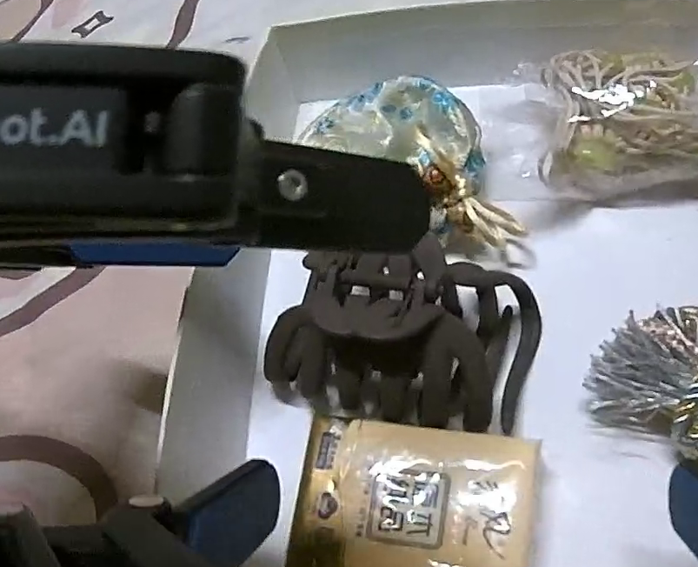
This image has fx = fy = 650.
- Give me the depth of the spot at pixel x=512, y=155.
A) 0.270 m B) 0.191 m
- A
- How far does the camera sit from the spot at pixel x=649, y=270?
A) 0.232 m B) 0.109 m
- A
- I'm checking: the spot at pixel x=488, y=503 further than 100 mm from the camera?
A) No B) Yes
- B
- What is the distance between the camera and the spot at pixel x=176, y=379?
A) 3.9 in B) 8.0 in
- B
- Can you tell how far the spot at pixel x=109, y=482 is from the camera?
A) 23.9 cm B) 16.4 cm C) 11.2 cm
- A
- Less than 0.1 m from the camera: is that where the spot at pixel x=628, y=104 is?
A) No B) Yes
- A
